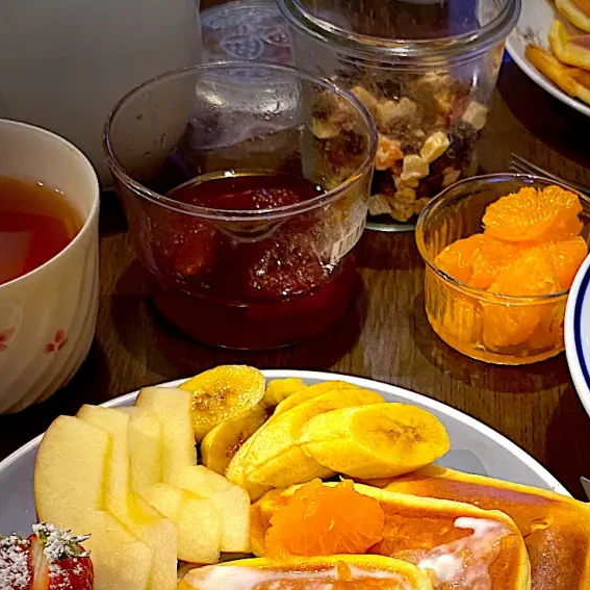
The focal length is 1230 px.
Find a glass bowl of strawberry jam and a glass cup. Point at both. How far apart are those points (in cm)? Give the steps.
Glass bowl of strawberry jam: at (242, 199), depth ~ 49.3 cm
Glass cup: at (405, 54), depth ~ 47.7 cm
Difference in the image plane ~ 8.4 cm
Depth difference = 49.3 - 47.7 = 1.6 cm
Straight-line distance = sqrt(difference in the image plane**2 + depth difference**2) = sqrt(8.4**2 + 1.6**2) = 8.6 cm
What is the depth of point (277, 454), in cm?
40.6
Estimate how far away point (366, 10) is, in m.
0.557
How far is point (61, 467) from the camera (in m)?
0.401
